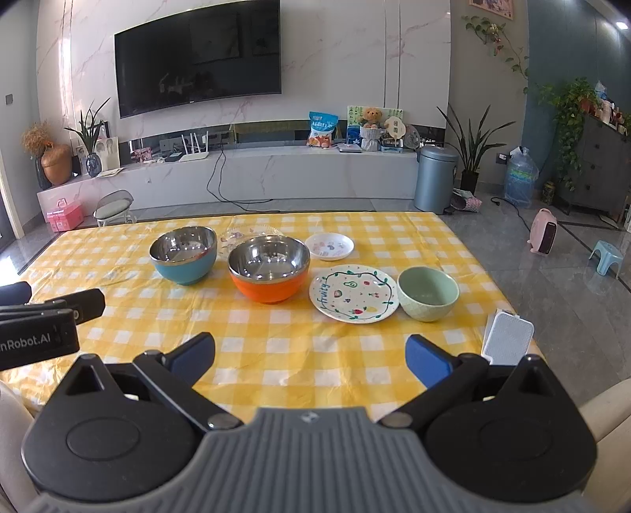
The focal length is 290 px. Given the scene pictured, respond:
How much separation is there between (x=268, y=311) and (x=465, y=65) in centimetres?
229.8

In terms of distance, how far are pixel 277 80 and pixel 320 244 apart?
5.142ft

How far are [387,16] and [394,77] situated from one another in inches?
19.16

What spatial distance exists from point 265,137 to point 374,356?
1.928m

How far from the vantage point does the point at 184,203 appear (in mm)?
1929

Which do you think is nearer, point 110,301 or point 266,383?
point 266,383

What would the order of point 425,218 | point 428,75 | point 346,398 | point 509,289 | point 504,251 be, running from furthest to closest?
point 428,75 > point 504,251 > point 509,289 > point 425,218 > point 346,398

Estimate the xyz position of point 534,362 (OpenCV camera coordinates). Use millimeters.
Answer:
(71, 31, 71)

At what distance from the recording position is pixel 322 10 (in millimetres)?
1443

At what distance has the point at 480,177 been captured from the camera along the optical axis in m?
2.108

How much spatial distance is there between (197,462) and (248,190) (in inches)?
77.75

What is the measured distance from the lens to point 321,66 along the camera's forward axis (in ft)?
5.519

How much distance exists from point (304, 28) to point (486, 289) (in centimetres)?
196.2

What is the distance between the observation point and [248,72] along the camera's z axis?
161.2 cm

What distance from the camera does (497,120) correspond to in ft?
5.989

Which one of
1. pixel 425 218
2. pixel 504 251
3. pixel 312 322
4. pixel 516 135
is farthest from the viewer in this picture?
pixel 516 135

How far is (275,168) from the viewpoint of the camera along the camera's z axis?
1836mm

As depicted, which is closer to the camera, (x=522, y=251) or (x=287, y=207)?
(x=522, y=251)

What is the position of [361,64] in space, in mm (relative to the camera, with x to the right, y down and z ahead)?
(340, -1367, 1669)

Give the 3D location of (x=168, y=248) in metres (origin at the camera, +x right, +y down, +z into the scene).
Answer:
(-0.282, -0.031, 0.537)

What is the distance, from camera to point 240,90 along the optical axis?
1.684 meters

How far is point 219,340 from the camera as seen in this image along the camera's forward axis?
1.354ft

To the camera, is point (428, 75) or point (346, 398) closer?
point (346, 398)
